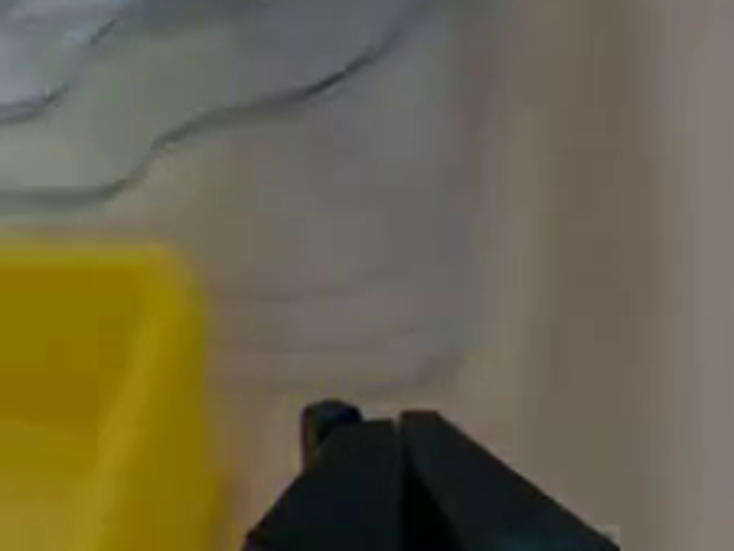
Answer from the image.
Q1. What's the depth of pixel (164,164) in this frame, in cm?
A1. 29

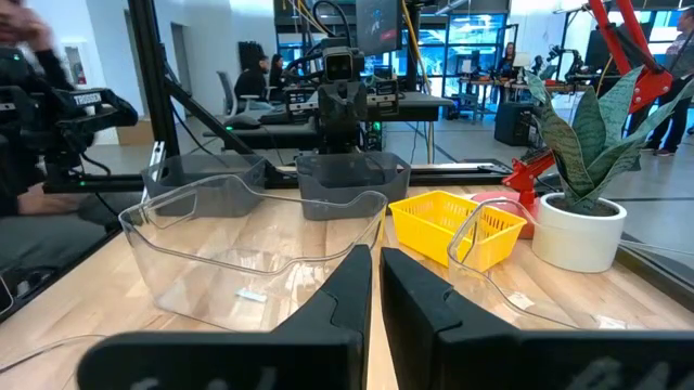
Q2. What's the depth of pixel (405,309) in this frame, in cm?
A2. 8

